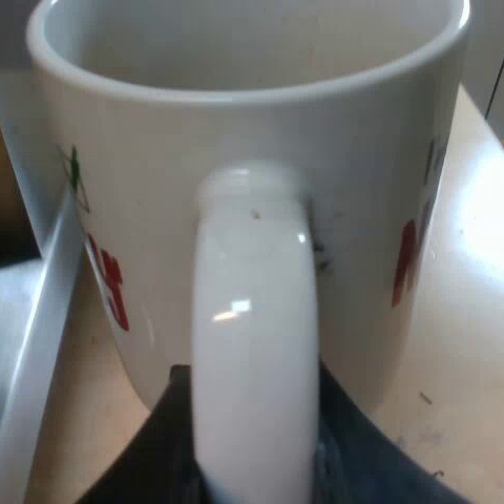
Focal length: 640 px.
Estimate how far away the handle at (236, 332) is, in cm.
8.6
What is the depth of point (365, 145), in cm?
11.2
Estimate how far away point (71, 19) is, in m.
0.136
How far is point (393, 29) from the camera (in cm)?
14.9
